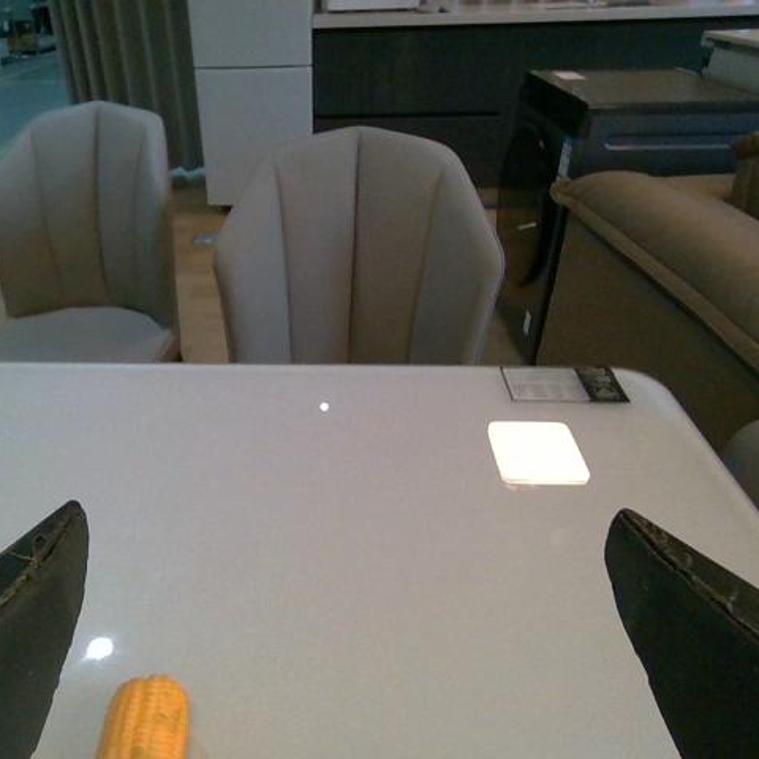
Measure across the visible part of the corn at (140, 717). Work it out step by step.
Physical size: about 4.9 cm
Edge pixels: (106, 717), (190, 717)
Size in the image = 190 - 106 = 84 px
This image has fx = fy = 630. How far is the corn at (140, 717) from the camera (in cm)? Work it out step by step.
Distance = focal length * physical size / size in the image = 630 * 4.9 / 84 = 36.8 cm
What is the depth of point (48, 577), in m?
0.084
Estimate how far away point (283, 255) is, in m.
1.053
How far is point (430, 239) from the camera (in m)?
1.023
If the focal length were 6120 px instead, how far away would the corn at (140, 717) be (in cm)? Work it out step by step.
Distance = focal length * physical size / size in the image = 6120 * 4.9 / 84 = 357.0 cm
